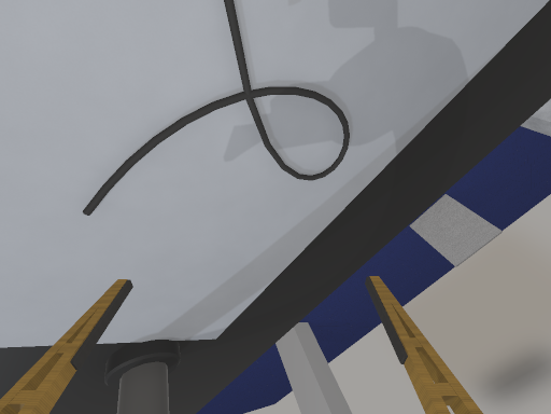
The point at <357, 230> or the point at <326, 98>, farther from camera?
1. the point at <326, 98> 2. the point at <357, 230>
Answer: 2
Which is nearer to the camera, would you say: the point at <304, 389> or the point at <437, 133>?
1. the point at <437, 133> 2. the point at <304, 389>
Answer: 1
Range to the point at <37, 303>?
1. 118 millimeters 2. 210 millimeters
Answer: 2
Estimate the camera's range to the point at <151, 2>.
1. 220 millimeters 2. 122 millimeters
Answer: 2
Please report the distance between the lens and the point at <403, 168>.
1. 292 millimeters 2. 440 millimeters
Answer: 1
